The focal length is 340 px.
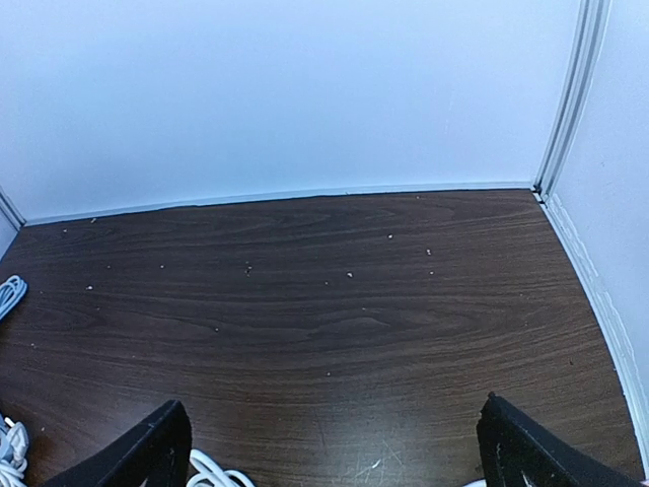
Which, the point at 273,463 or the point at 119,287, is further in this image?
the point at 119,287

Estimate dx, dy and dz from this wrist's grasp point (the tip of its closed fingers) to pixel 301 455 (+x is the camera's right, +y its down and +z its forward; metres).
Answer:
(-0.029, 0.155, 0.201)

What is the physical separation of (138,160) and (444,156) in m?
0.525

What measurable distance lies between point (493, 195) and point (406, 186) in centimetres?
15.0

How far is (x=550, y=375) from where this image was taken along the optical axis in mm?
315

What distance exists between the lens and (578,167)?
45.9 centimetres

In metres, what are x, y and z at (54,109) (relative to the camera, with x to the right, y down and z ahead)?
(-0.488, -0.235, 0.442)

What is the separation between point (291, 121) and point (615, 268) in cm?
52.7

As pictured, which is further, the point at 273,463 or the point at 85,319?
the point at 85,319

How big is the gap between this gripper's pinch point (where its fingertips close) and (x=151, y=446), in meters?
0.052

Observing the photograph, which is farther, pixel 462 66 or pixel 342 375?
pixel 462 66

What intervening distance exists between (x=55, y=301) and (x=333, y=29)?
0.601 metres

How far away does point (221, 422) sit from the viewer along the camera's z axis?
0.319 m

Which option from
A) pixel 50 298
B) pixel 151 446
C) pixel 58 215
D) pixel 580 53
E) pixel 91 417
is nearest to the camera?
pixel 151 446

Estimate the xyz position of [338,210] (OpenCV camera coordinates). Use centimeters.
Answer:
(1.3, -4.8, 52.8)

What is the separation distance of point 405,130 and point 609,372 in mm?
447

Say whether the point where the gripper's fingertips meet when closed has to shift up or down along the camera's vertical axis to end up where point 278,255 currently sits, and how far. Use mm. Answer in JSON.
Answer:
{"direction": "up", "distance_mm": 36}

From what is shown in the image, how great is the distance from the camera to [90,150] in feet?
1.671

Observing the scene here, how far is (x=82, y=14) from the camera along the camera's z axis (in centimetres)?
33.8

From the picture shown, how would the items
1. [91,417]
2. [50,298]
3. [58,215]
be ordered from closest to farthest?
1. [91,417]
2. [50,298]
3. [58,215]

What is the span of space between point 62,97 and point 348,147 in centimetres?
50.6

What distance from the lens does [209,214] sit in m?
0.550

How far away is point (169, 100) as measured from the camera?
45.8cm

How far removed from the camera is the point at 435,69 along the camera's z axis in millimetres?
429

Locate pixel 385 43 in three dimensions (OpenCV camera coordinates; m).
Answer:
(0.075, -0.265, 0.404)

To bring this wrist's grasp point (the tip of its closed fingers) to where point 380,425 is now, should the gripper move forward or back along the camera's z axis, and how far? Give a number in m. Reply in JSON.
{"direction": "forward", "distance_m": 0.216}

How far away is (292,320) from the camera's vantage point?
1.322 feet
